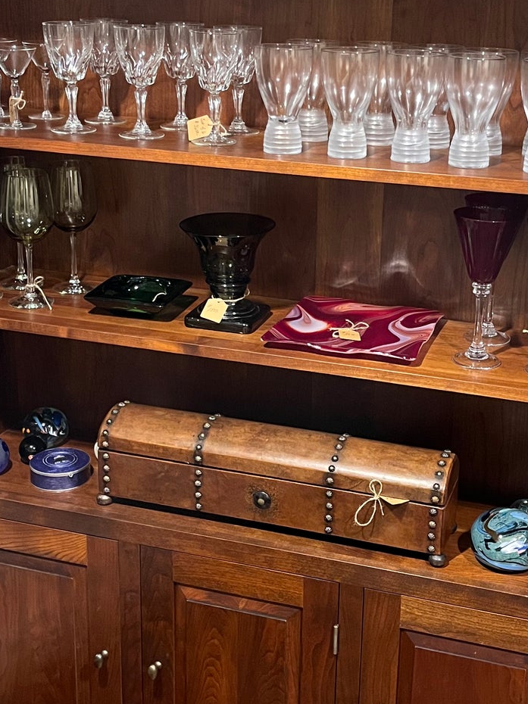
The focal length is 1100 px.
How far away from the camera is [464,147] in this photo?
1750 mm

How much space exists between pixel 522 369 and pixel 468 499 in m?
0.40

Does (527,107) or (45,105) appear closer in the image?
(527,107)

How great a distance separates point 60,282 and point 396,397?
2.37 feet

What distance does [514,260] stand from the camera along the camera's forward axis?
199cm

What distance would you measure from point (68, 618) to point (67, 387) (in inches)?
19.0

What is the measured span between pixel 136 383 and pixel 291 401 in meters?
0.34

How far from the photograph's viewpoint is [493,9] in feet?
6.09

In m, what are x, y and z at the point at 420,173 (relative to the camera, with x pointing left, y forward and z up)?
(-0.25, 1.72, 0.28)

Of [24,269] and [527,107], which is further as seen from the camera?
[24,269]

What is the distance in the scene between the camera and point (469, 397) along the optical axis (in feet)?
6.81

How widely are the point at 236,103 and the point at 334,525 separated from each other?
0.79 meters

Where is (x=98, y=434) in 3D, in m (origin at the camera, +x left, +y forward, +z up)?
(0.32, 2.20, -0.16)

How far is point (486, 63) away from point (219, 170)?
0.62 m

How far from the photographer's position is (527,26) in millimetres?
1845

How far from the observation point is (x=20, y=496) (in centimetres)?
215

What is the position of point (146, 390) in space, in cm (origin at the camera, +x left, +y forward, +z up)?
(24, 232, -8)

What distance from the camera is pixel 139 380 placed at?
2.32 m

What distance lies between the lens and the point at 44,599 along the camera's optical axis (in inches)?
86.1

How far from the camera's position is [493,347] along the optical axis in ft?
6.33
